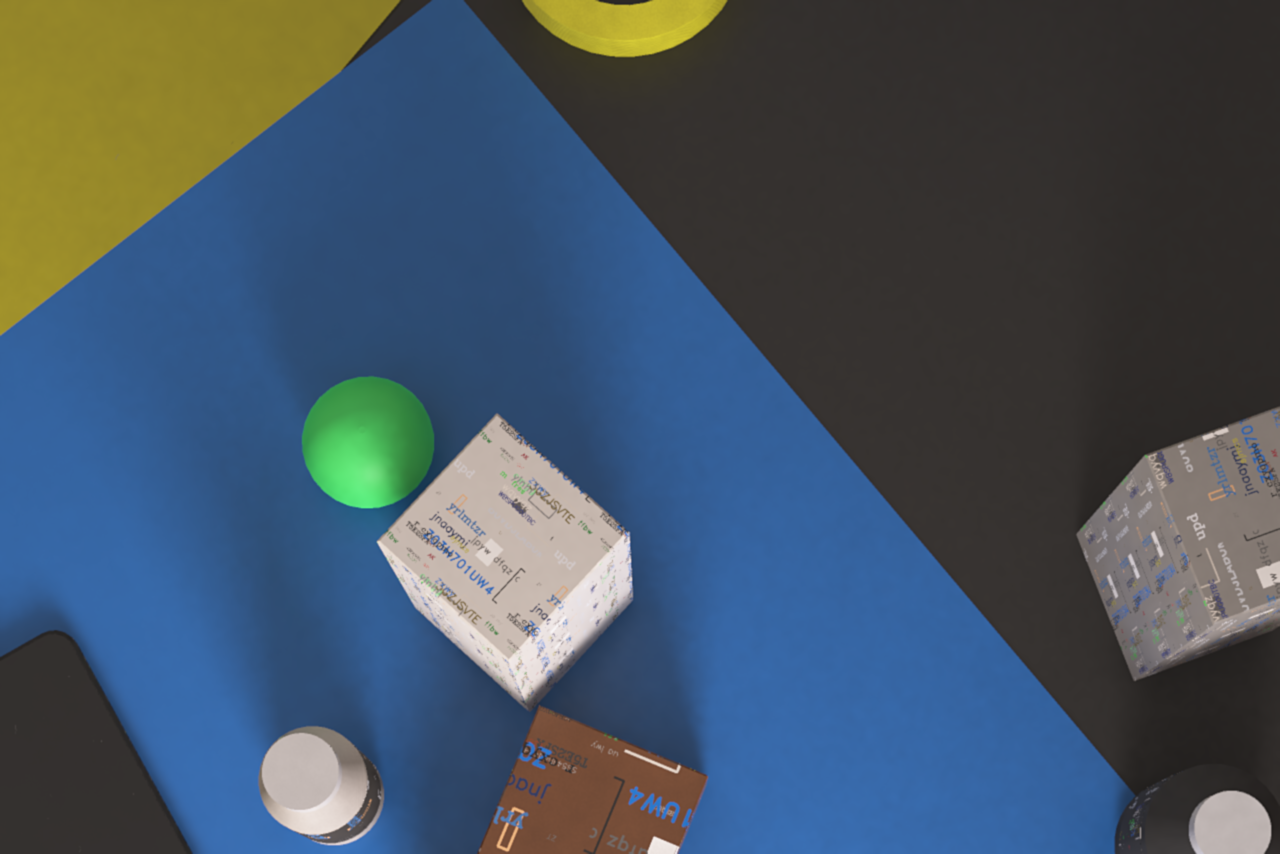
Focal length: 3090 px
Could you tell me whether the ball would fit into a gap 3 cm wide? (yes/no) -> no
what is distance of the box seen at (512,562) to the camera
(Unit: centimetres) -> 116 cm
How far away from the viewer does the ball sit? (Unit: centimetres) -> 130 cm
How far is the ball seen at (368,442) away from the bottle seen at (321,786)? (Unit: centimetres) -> 17 cm
